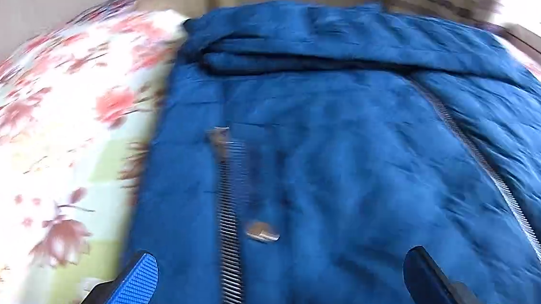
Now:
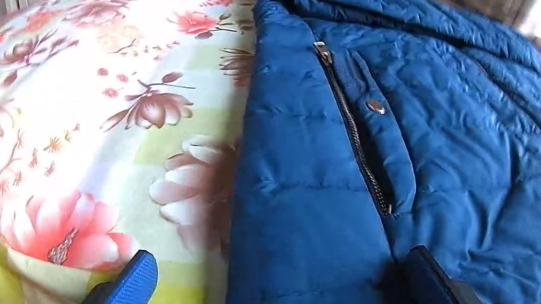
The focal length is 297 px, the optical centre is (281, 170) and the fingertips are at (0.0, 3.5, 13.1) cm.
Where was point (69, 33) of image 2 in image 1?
out of view
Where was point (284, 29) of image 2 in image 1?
[187, 111]
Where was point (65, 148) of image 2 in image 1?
[0, 290]
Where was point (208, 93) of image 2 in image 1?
[105, 217]
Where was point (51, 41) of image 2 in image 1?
out of view
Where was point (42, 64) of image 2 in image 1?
out of view
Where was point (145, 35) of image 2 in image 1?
[58, 139]
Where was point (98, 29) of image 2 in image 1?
[12, 146]
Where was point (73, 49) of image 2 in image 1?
out of view
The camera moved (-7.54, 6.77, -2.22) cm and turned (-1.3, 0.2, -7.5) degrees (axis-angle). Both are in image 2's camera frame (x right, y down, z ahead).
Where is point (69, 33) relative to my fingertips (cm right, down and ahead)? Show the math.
Match in image 1: out of view, so can't triangulate
Depth ≈ 19.9 cm
Right of the camera ≈ -19.6 cm
Down from the camera ≈ -12.6 cm
Offset = (right, down, depth) − fingertips = (-19.6, -12.6, 19.9) − (0.0, 3.5, 13.1) = (-19.6, -16.1, 6.8) cm
Would the fingertips close on that exact spot? no
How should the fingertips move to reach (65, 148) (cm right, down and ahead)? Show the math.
Match in image 1: (0, 290)
Lens distortion: too large to triangulate
Depth ≈ 14.3 cm
Right of the camera ≈ -12.9 cm
Down from the camera ≈ -1.3 cm
Offset = (right, down, depth) − fingertips = (-12.9, -1.3, 14.3) − (0.0, 3.5, 13.1) = (-12.9, -4.8, 1.2) cm
Would the fingertips close on that exact spot? no
